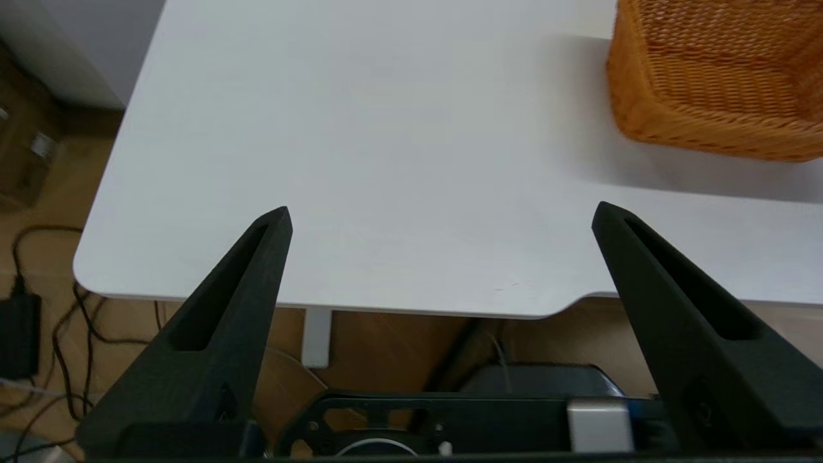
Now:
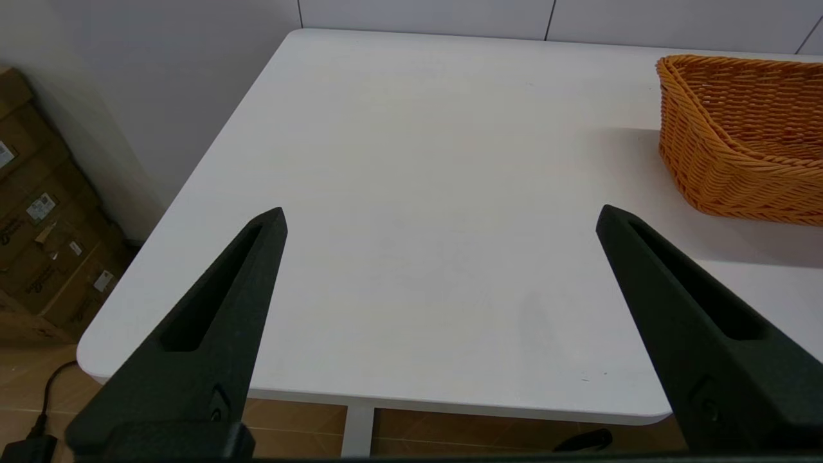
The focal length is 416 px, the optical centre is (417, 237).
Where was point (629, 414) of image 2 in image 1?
[528, 312]
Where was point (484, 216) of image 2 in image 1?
[434, 137]
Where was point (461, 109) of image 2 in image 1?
[420, 5]
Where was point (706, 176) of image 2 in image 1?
[633, 111]
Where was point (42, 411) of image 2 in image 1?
[17, 273]
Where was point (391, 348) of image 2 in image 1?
[349, 263]
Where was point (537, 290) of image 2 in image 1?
[472, 212]
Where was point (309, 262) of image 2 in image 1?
[274, 184]
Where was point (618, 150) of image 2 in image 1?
[568, 64]
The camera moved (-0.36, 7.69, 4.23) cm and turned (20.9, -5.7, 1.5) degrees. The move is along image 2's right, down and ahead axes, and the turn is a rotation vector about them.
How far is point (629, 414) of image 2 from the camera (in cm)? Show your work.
Match in image 1: (528, 312)
Lens distortion: small
Without the rotation = (528, 312) rotated by (-20.9, 5.7, -1.5) degrees = (600, 490)
Disparity in y = 490 - 414 = 76 px
Pixels from centre = 490 - 237 = 253 px
Depth = (focal length × move down - pixels from centre × move ahead) / disparity = (416 × 7.69 - 253 × 4.23) / 76 = (3199.04 - 1070.19) / 76 = 2128.85 / 76 = 28.0 cm
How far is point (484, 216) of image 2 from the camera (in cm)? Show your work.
Match in image 1: (434, 137)
Lens distortion: small
Without the rotation = (434, 137) rotated by (-20.9, 5.7, -1.5) degrees = (475, 290)
Disparity in y = 290 - 216 = 74 px
Pixels from centre = 290 - 237 = 53 px
Depth = (focal length × move down - pixels from centre × move ahead) / disparity = (416 × 7.69 - 53 × 4.23) / 74 = (3199.04 - 224.19) / 74 = 2974.85 / 74 = 40.2 cm
